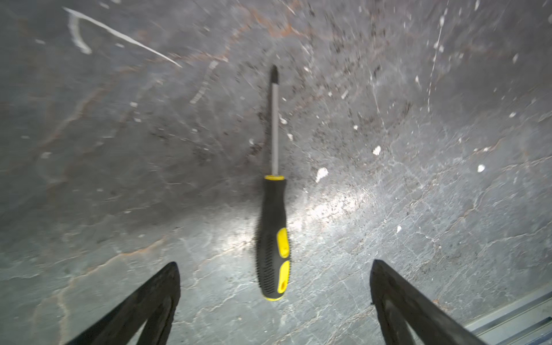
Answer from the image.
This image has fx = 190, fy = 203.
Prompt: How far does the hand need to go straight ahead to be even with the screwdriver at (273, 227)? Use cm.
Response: That'd be 4.4 cm.

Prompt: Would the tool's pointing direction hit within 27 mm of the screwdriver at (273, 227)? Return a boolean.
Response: true

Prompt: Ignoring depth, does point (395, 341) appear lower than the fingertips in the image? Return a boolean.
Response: True.

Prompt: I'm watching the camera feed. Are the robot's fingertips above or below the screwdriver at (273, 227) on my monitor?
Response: The robot's fingertips appear below the screwdriver at (273, 227) in the image.

